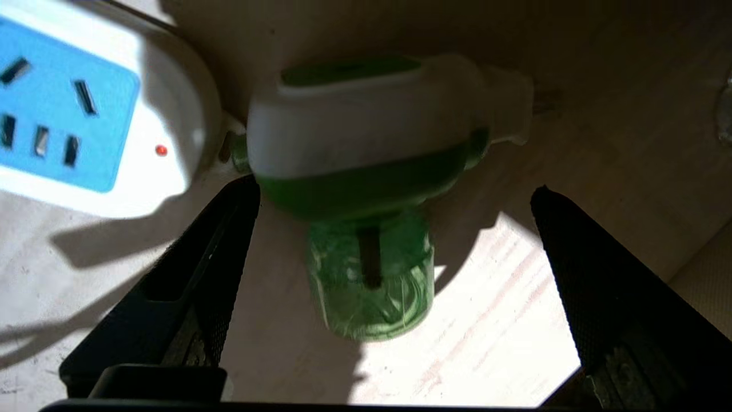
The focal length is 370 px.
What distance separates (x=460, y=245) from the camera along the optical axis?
0.157 meters

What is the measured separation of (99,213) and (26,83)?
0.137 feet

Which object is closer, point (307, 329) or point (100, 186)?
point (100, 186)

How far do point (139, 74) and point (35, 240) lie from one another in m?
0.069

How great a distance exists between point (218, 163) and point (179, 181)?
0.014 meters

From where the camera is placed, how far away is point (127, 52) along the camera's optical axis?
10.5 centimetres

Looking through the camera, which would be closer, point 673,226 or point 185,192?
point 185,192

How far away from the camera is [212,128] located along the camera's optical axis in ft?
0.393

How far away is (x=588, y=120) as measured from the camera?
0.478 ft

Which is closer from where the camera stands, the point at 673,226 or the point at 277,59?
the point at 277,59

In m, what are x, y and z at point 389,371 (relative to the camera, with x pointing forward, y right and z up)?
(0.178, 0.011, -0.078)

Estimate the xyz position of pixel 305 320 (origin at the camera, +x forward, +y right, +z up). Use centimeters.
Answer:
(16.0, -2.6, -4.8)

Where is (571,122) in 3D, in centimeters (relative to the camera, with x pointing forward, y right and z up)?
(14.5, 8.2, 3.4)

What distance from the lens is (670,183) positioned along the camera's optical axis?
16.5 cm

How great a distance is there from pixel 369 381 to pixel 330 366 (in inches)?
0.87

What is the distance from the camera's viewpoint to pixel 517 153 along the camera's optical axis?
0.479 ft

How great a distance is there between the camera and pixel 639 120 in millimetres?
150

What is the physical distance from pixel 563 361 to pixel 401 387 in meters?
0.091

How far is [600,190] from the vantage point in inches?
6.29

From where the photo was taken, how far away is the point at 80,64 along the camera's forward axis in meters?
0.105

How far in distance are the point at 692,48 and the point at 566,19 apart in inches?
2.27
